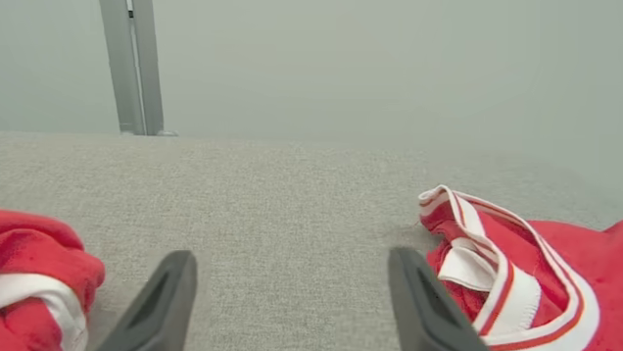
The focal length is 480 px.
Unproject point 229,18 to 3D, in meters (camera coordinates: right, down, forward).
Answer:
(-0.123, -0.232, 0.733)

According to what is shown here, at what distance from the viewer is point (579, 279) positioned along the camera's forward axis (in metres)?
0.27

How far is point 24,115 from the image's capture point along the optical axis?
2.483ft

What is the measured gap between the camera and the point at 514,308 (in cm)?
22.5

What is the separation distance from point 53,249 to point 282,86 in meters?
0.62

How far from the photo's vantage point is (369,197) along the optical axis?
0.38m

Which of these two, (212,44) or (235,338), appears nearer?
(235,338)

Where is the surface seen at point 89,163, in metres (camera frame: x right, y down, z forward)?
(-0.187, -0.011, 0.395)

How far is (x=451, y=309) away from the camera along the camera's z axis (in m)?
0.09

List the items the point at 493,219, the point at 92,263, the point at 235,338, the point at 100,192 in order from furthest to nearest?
the point at 100,192 → the point at 493,219 → the point at 235,338 → the point at 92,263

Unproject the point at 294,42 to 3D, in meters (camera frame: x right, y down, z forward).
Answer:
(-0.028, -0.199, 0.755)

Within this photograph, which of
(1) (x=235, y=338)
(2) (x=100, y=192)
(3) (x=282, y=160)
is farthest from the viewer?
(3) (x=282, y=160)

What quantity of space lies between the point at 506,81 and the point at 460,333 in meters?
0.79

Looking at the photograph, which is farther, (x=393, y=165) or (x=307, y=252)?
(x=393, y=165)

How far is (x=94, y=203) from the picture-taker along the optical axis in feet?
1.08

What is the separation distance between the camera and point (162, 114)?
31.36 inches

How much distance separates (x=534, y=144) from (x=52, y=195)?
2.528 feet

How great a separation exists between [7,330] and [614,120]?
0.93 meters

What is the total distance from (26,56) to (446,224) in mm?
693

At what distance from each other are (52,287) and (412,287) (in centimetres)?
15.5

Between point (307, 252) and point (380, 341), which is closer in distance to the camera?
point (380, 341)

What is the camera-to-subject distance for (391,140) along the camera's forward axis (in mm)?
836

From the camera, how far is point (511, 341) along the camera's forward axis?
215 millimetres
